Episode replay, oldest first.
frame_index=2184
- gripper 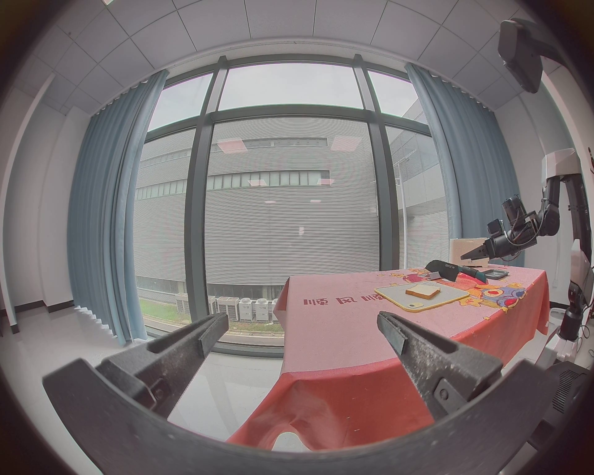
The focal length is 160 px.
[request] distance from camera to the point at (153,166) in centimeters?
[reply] 114.4 centimeters
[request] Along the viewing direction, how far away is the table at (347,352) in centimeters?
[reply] 21.1 centimeters
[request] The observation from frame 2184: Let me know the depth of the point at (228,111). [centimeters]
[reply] 114.3 centimeters
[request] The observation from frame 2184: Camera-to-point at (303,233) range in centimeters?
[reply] 121.4 centimeters
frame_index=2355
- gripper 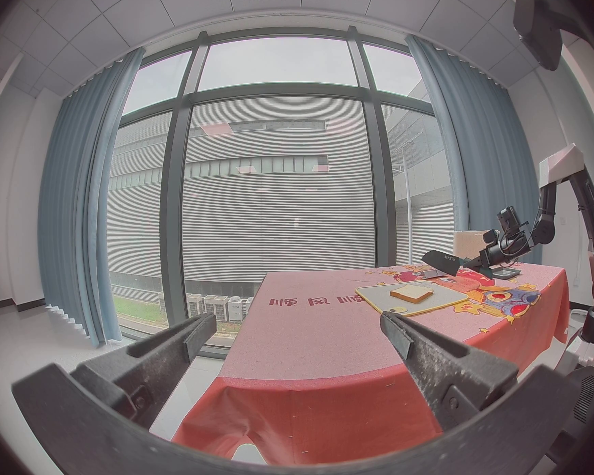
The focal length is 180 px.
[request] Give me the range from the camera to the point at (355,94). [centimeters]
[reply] 113.8 centimeters
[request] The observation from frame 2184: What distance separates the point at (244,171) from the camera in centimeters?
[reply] 121.1 centimeters
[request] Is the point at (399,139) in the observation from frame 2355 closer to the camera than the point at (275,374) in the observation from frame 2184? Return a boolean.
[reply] false
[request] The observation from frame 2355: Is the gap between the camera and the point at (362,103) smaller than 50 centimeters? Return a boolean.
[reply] false
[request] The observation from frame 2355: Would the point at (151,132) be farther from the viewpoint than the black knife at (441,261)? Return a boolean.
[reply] true
